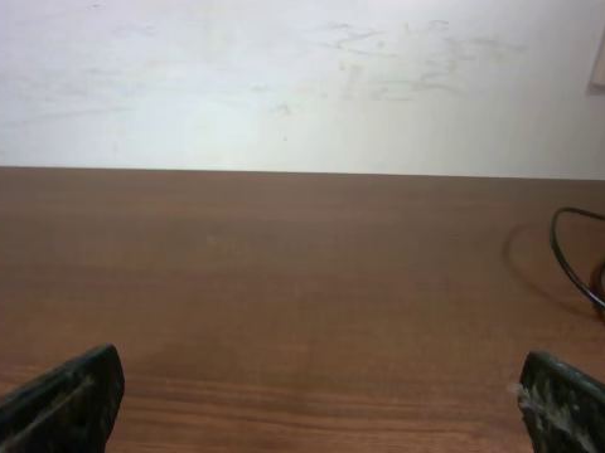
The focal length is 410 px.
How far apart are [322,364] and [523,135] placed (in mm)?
462

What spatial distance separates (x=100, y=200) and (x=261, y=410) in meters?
0.405

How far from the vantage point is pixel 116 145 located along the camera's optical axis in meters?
0.636

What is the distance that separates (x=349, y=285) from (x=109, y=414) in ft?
1.028

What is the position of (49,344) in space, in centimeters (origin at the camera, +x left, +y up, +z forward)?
(20.2, -9.5, 33.7)

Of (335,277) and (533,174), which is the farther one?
(533,174)

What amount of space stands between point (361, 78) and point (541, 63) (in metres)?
0.238

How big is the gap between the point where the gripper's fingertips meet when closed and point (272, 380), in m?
0.221

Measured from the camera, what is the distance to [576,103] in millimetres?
540

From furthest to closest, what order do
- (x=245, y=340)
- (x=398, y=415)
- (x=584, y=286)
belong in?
(x=584, y=286), (x=245, y=340), (x=398, y=415)

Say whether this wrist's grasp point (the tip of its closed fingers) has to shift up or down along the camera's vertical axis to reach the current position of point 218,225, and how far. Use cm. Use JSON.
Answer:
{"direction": "up", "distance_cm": 3.5}

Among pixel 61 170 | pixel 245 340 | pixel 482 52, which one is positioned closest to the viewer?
pixel 245 340

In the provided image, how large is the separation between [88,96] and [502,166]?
2.012 feet

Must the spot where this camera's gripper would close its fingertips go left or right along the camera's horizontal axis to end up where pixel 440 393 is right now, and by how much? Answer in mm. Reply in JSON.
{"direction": "right", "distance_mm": 93}

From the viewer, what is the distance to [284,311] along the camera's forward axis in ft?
1.190

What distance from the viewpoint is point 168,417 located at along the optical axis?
0.908 feet

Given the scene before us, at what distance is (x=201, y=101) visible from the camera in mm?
589

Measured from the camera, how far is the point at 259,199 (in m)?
0.556

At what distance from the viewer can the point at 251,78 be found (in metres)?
0.566

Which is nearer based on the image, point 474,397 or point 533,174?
point 474,397

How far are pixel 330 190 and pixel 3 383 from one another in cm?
40.7

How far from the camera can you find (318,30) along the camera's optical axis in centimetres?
52.7

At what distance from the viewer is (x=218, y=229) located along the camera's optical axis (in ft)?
1.601

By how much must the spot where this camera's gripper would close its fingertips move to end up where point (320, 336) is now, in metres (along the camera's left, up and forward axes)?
(-0.010, -0.056, 0.241)

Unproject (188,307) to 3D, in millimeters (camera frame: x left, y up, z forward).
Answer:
(101, -73, 371)

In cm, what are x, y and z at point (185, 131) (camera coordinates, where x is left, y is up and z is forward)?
(17.2, 14.1, 61.5)

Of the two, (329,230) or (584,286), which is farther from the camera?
(329,230)
